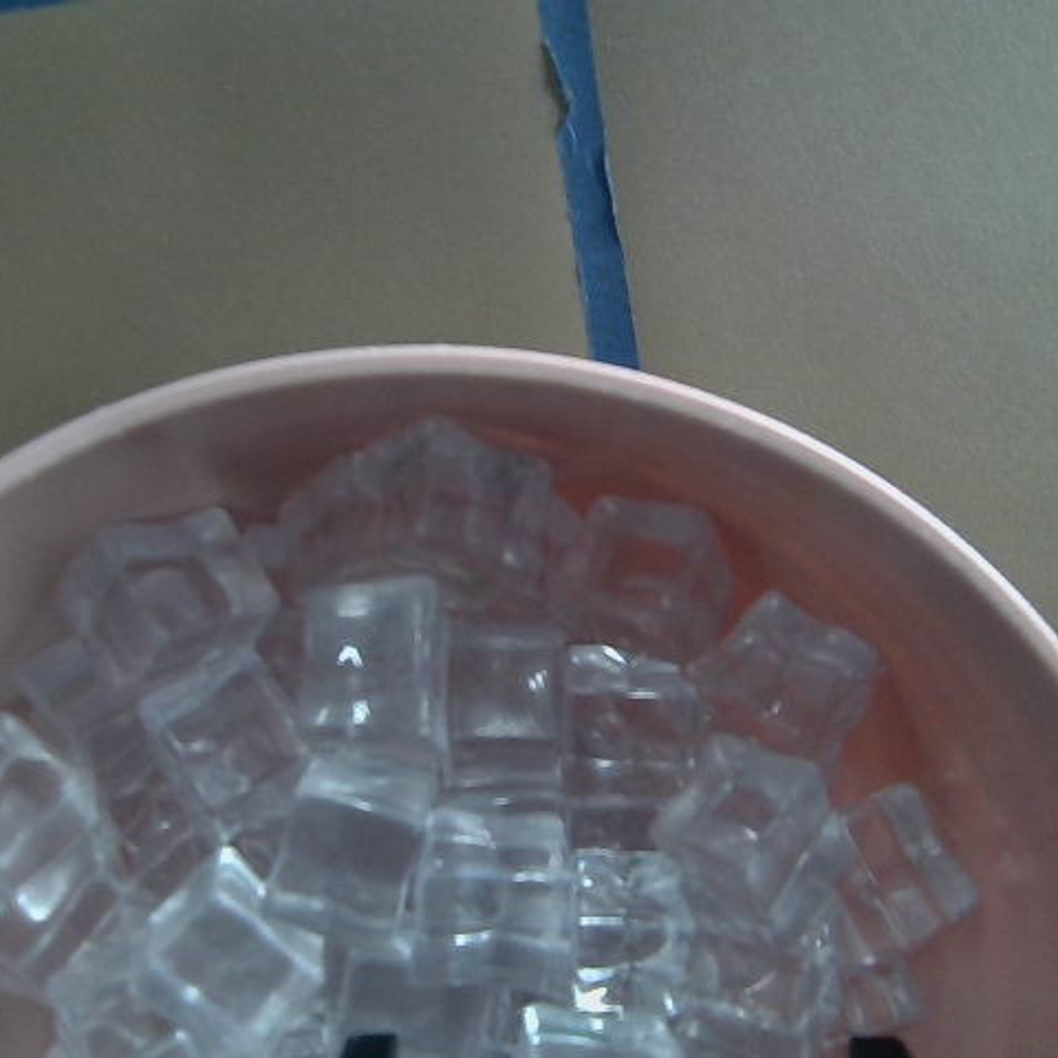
Prompt: Estimate the ice at (642, 583)'s real width, not how big it looks in the image.
Response: approx. 30mm

Prompt: For this image, determine the depth of the ice at (642, 583).
Response: approx. 174mm

